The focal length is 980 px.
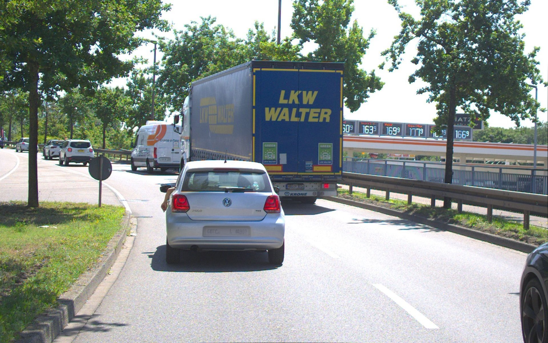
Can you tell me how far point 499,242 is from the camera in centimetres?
1754

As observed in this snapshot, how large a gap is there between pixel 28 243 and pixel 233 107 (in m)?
16.7

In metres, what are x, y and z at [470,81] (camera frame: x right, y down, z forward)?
(4.82, -2.08, 23.79)

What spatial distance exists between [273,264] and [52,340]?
20.4 feet

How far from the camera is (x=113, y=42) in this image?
22114 mm

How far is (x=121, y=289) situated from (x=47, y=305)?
2.53 meters

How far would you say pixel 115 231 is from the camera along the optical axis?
1663 centimetres

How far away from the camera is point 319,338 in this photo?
8.31 meters

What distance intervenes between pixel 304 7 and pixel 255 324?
26812mm

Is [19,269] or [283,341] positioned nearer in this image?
[283,341]

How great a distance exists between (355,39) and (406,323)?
90.6 ft

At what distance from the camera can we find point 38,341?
24.3 feet

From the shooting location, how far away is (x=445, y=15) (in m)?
25.1

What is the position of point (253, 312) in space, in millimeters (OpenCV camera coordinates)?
(-188, 1426, 9718)

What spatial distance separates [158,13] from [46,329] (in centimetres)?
1644

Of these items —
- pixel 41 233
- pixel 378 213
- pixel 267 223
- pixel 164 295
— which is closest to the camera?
pixel 164 295

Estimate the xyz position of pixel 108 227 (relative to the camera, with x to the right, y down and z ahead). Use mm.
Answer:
(-2915, 1057, 17404)

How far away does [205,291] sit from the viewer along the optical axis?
1114cm

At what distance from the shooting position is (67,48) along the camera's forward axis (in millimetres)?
21239

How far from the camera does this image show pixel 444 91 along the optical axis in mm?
24060

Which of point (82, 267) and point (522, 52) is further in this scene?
point (522, 52)

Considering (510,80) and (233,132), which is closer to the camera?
(510,80)

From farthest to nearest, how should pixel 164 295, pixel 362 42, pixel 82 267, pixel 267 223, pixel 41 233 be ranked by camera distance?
1. pixel 362 42
2. pixel 41 233
3. pixel 267 223
4. pixel 82 267
5. pixel 164 295
